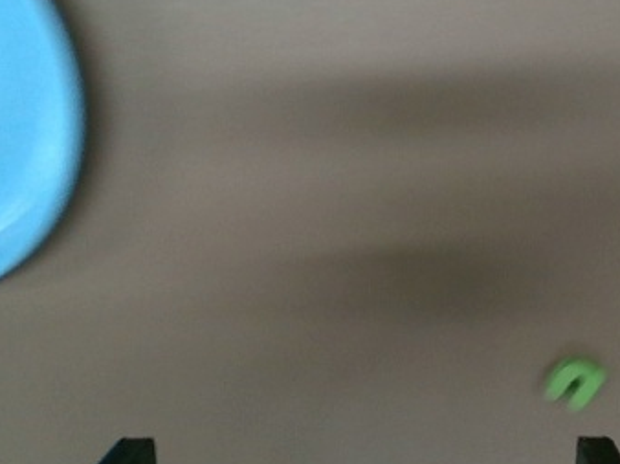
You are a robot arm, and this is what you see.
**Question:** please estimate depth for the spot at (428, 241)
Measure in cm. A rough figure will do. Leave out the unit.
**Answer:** 35

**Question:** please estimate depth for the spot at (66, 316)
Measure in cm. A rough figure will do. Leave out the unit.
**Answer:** 38

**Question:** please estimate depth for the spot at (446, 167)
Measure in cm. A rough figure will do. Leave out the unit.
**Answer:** 33

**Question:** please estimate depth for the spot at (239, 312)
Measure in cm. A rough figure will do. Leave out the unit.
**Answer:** 37

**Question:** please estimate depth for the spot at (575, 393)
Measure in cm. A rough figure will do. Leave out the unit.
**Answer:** 36

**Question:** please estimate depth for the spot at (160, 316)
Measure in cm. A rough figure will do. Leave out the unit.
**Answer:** 37

